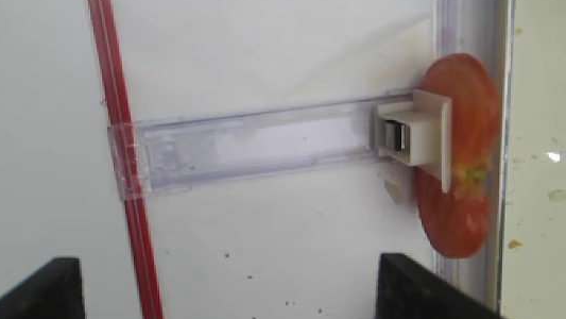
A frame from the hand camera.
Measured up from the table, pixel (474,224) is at 6 cm.
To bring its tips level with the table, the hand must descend 15 cm.
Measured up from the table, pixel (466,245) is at 5 cm.
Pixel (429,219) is 3 cm above the table.
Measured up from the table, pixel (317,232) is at 0 cm.
